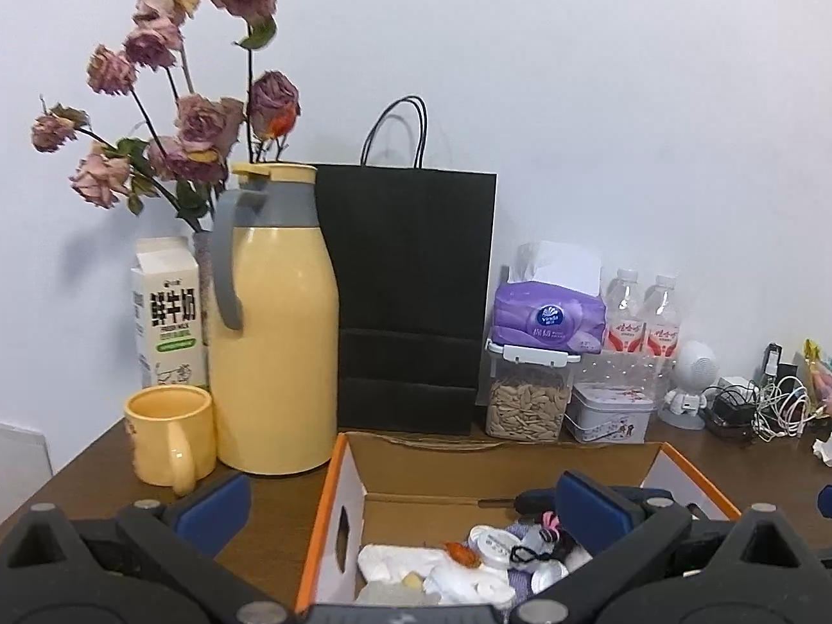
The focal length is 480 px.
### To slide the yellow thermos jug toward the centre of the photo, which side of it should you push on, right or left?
left

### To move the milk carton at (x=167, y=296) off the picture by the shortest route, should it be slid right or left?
left

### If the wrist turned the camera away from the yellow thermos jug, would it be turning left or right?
right

